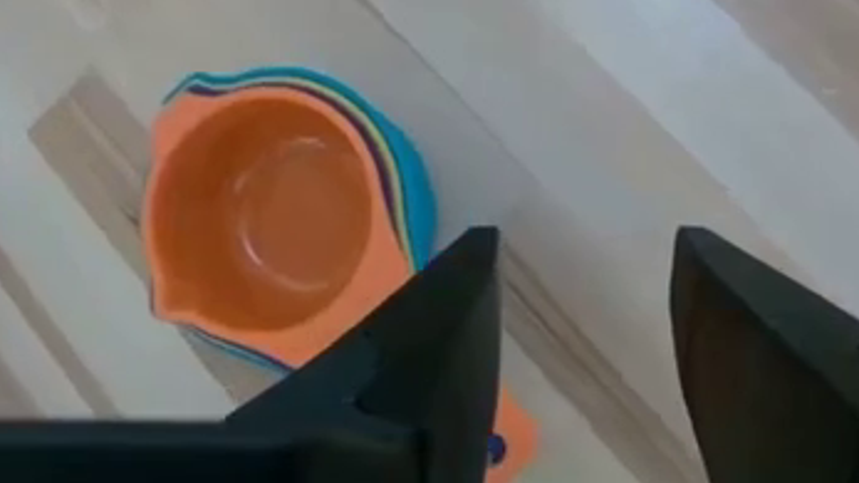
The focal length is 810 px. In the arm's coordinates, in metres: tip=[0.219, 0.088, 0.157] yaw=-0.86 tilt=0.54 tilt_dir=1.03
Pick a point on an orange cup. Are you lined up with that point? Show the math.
Orange cup: pixel (280, 261)
Spot straight below the gripper: (635, 252)
Error right in the image ≈ -0.117 m
Error up in the image ≈ -0.004 m
Image right, in the arm's axes = (cos(yaw), sin(yaw)) = (cos(-0.86), sin(-0.86)) = (0.652, -0.758)
Image up, in the arm's axes = (-sin(yaw), cos(yaw)) = (0.758, 0.652)
Move = error right × image right + error up × image up = -0.117 × (0.652, -0.758) + (-0.004) × (0.758, 0.652) = (-0.079, 0.086) m
Target = tip + move = (0.219, 0.088) + (-0.079, 0.086) = (0.140, 0.174) m
Distance to move = √((-0.079)² + 0.086²) = 0.117 m
Lined up (within 0.02 m)? 0.117 ≥ 0.02, so no
